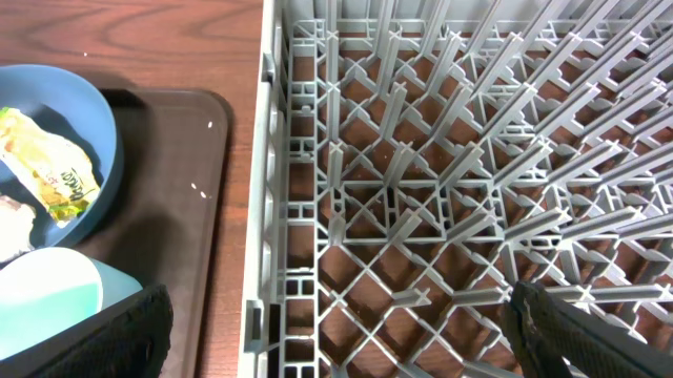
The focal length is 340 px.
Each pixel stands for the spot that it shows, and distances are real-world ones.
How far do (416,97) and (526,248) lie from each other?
0.182m

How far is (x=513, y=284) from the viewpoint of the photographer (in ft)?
0.954

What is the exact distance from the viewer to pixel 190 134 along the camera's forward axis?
35.4 cm

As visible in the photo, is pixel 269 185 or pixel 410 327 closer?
pixel 269 185

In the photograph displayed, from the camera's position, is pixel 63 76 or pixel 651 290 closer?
pixel 651 290

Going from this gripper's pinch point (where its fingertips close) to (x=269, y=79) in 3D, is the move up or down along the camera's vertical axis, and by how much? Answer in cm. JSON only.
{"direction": "up", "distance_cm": 12.1}

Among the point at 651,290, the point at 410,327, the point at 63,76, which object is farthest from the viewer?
the point at 63,76

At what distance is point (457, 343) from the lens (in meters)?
0.285

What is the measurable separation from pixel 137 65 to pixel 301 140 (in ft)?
0.713

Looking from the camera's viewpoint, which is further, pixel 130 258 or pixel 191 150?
pixel 191 150

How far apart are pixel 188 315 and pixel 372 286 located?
0.529 feet

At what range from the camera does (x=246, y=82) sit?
37.9cm

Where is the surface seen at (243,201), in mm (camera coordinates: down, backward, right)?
(13, -330, -87)

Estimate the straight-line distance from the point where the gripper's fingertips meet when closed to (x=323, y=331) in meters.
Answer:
0.210

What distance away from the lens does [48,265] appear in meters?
0.232

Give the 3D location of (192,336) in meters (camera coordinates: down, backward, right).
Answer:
(0.125, -0.283, -0.117)

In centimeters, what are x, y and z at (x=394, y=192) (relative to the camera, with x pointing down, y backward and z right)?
(0.5, -31.9, 5.7)

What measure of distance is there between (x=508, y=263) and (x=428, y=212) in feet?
0.267

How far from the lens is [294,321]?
28.6 centimetres

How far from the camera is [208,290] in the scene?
300 mm

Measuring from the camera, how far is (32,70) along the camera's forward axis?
1.057ft

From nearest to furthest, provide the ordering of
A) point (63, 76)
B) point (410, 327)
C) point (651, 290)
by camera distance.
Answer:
1. point (651, 290)
2. point (410, 327)
3. point (63, 76)

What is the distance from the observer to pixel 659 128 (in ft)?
1.104

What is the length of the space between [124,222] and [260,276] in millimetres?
186

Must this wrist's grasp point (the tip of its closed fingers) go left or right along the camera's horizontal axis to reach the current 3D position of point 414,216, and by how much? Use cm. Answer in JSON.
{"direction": "right", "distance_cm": 6.5}

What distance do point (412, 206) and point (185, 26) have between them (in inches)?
13.35

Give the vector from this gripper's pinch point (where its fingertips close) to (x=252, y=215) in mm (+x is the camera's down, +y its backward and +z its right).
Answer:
(-17, -126, -52)
